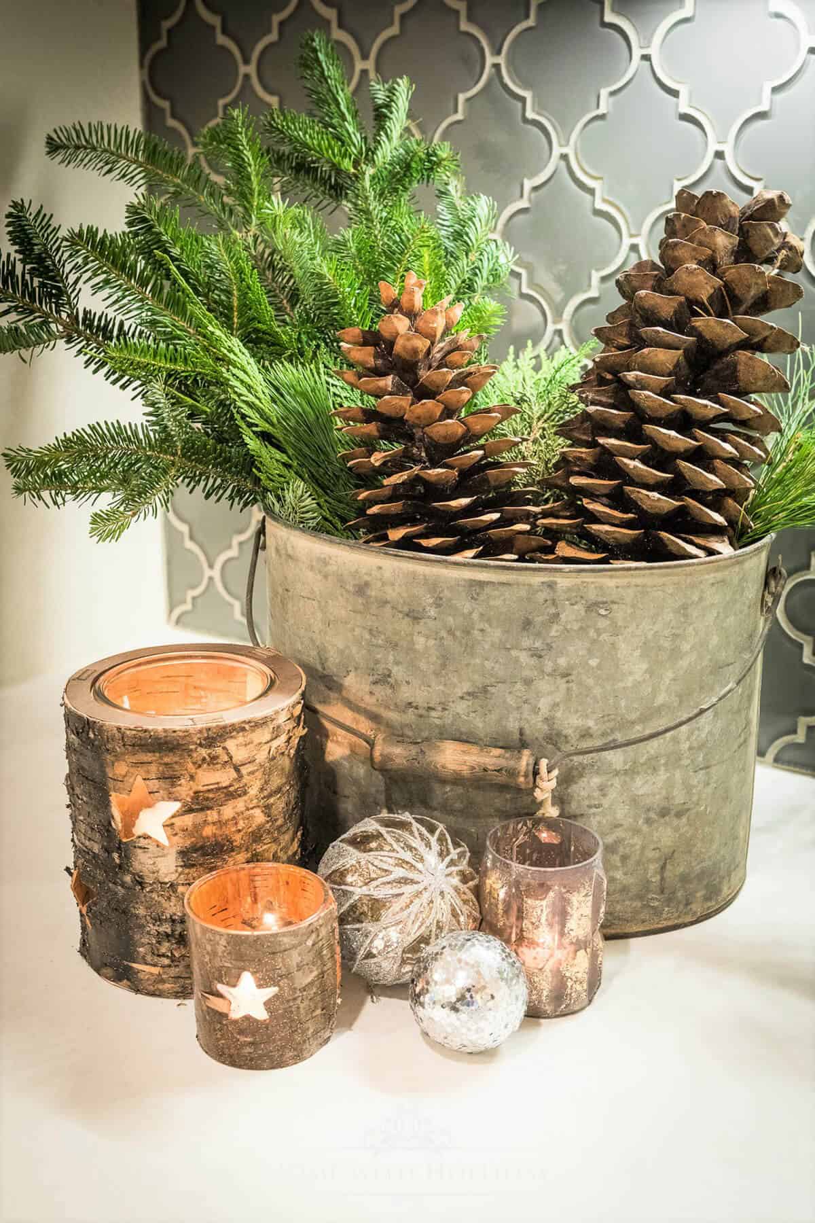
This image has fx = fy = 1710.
Q1. Tell me if the pine cone seen at 683,384 is nearer to the camera than 38 centimeters. Reply YES or NO.
A1. NO

Q2. how far the pine cone seen at 683,384 from the frosted ball ornament seen at 397,893
A2. ~31 centimeters

Q3. What's the depth to point 392,736?
A3. ~93 centimeters

Q4. Tell me the distance from the camera to the glass votive holder seen at 263,963.
A4. ~81 centimeters

